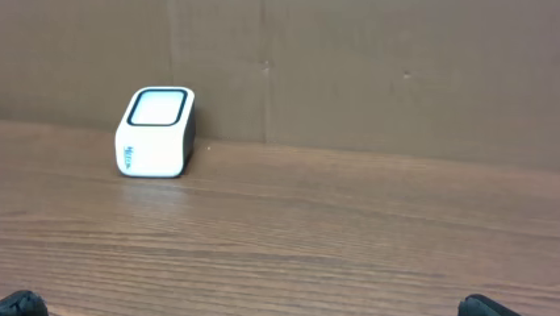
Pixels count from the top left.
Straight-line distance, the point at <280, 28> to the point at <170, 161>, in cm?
23.5 centimeters.

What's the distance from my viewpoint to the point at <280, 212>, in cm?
47.9 centimeters.

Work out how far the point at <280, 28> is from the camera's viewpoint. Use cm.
58.5 centimeters.

